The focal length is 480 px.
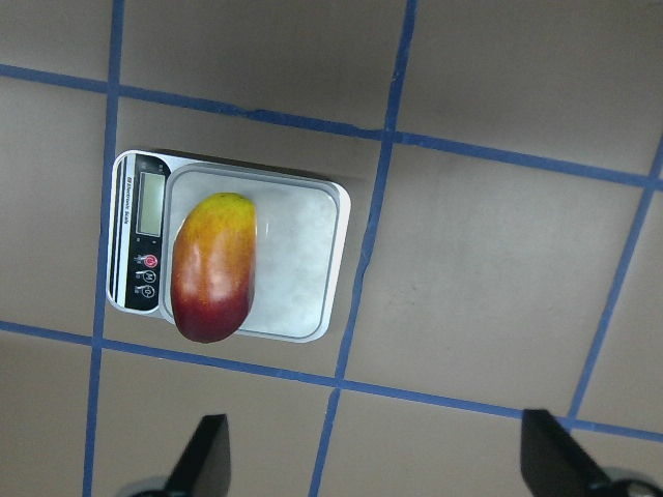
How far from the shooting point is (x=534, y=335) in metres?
0.462

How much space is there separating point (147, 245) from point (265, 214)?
0.375ft

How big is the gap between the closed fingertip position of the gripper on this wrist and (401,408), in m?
0.344

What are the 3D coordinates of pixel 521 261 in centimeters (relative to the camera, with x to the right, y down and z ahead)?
(17.4, 1.0, 44.5)

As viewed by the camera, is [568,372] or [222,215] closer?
[222,215]

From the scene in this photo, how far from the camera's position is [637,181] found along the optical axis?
42.6 centimetres

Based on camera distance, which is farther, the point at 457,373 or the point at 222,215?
the point at 457,373

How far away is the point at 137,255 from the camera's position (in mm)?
432

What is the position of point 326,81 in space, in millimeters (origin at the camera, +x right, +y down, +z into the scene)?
(-6, -145, 413)

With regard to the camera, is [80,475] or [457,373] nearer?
[457,373]

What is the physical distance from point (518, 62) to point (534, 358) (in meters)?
0.274

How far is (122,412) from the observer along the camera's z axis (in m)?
0.493

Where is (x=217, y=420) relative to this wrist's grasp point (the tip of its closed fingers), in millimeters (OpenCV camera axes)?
(-47, -7, -19)

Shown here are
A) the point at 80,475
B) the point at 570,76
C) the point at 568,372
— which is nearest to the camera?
the point at 570,76

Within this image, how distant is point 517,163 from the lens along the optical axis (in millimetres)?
424

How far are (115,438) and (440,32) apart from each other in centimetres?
50.4

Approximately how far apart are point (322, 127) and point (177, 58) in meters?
0.137

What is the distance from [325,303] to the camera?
0.424 metres

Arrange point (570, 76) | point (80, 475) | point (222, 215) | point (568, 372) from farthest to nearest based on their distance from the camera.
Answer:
point (80, 475) > point (568, 372) > point (570, 76) > point (222, 215)

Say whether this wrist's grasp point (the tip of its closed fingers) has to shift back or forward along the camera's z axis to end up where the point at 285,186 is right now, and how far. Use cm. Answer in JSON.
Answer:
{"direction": "forward", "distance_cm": 23.9}

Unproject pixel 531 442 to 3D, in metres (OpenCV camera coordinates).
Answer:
(0.056, 0.055, 0.137)

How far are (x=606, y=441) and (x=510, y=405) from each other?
10.9 cm

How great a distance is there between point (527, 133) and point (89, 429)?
20.39 inches

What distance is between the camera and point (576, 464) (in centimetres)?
11.3

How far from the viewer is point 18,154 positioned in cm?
43.4

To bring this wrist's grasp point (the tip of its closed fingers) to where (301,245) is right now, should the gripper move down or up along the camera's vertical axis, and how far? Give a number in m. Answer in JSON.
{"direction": "up", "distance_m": 0.061}

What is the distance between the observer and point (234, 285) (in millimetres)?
371
